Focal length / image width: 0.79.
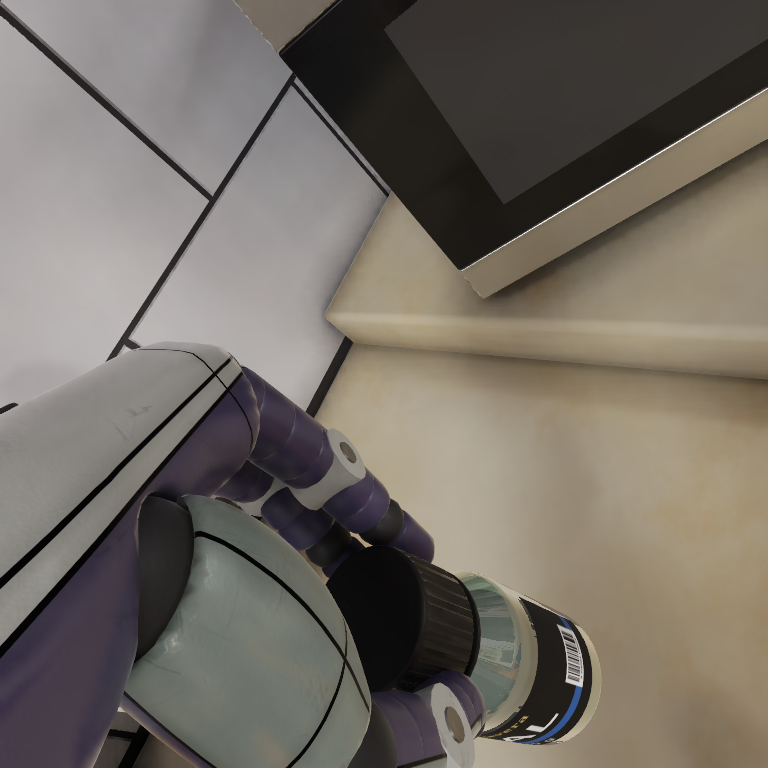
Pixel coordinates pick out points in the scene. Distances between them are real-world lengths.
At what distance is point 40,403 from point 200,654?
0.136 ft

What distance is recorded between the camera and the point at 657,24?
1.084ft

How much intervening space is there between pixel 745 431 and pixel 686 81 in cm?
20.9

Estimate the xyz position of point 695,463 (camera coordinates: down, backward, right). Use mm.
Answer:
(49, -377, 192)

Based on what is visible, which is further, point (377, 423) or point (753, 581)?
point (377, 423)

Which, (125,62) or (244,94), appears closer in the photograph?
(125,62)

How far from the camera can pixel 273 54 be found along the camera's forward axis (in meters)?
0.564

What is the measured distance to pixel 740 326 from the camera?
35.1 cm

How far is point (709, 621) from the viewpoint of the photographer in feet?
1.083

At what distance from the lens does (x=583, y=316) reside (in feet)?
1.388

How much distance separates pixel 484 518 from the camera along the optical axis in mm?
448

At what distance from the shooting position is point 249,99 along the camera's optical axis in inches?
21.73

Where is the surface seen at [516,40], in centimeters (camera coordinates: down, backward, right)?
(-18.6, -33.1, 7.2)

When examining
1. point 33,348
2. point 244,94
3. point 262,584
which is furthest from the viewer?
point 244,94

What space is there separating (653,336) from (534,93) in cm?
16.6

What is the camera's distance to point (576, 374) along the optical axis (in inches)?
18.25

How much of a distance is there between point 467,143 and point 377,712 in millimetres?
343

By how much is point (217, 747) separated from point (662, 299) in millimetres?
384

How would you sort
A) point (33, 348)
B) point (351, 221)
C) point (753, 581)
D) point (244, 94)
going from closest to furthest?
1. point (753, 581)
2. point (33, 348)
3. point (244, 94)
4. point (351, 221)

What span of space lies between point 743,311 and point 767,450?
0.082 m

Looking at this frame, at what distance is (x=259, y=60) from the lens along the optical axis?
555 mm

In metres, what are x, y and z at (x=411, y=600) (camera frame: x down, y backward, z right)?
(0.052, -0.148, 0.007)

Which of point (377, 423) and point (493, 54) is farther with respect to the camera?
point (377, 423)
